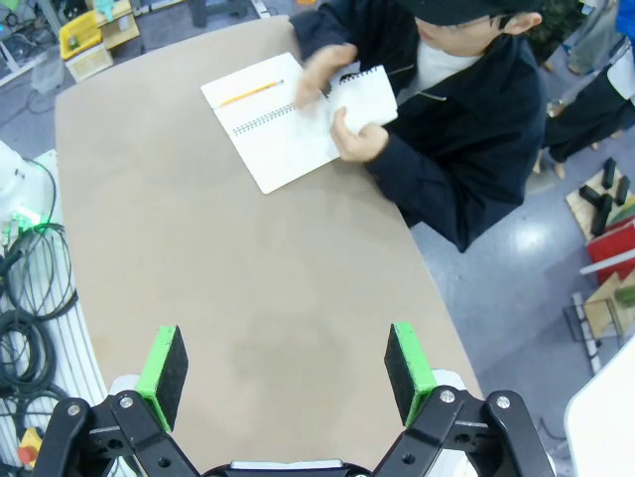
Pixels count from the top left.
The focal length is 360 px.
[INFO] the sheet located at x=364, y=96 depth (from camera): 54.6 cm
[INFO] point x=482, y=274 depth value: 161.6 cm
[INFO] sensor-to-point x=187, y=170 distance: 62.0 cm
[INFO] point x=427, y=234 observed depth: 162.8 cm
